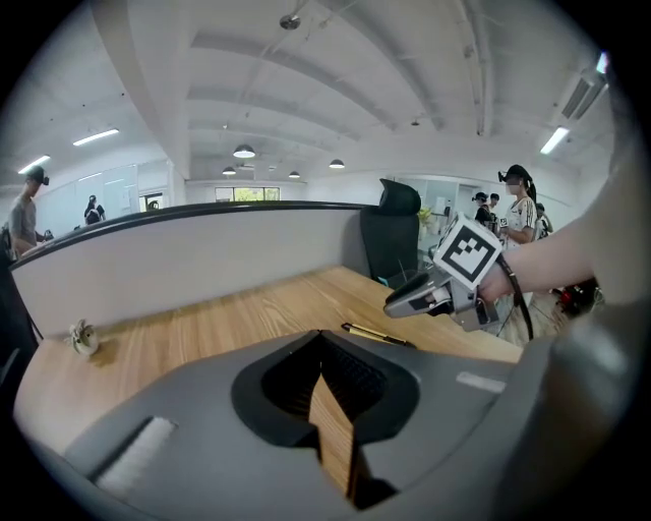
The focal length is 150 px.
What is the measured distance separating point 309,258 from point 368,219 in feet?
1.031

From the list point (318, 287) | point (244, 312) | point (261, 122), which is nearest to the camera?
point (244, 312)

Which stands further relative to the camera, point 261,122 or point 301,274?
point 261,122

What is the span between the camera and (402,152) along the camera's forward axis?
437.6 cm

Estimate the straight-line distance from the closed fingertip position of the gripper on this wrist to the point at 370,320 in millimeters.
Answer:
297

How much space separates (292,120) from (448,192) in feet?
19.962

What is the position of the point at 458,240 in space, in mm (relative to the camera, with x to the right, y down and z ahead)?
(157, -21, 145)

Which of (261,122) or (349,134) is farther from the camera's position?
(349,134)

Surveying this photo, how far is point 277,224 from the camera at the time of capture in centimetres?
47.9

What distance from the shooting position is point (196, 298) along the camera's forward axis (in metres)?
0.371

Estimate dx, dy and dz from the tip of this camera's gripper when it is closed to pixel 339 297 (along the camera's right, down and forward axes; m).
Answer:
(0.040, 0.064, 0.345)

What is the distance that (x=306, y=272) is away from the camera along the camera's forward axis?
607mm

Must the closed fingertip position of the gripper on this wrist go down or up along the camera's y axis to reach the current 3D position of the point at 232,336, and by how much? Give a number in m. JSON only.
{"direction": "down", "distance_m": 0.117}

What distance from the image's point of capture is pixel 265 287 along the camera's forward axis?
486 mm

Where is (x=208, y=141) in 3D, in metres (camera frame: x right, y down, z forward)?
(-4.084, -4.153, 3.867)

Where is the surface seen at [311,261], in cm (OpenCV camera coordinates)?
(-4.7, 0.9, 61.7)

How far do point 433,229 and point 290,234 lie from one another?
6.468ft

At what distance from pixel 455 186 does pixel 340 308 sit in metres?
6.945

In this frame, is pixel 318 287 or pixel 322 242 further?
pixel 322 242

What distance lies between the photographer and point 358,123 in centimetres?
406.9

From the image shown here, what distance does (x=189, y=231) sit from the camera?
32.0 cm

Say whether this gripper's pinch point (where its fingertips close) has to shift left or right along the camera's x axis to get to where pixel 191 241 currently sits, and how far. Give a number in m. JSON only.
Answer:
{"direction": "left", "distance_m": 0.354}

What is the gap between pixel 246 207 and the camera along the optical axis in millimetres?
402

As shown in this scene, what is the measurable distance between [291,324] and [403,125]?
20.723 feet

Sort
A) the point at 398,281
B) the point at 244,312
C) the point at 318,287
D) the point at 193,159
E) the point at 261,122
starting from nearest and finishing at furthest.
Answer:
the point at 244,312 < the point at 318,287 < the point at 398,281 < the point at 261,122 < the point at 193,159

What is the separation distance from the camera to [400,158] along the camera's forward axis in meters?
4.503

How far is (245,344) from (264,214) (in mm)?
358
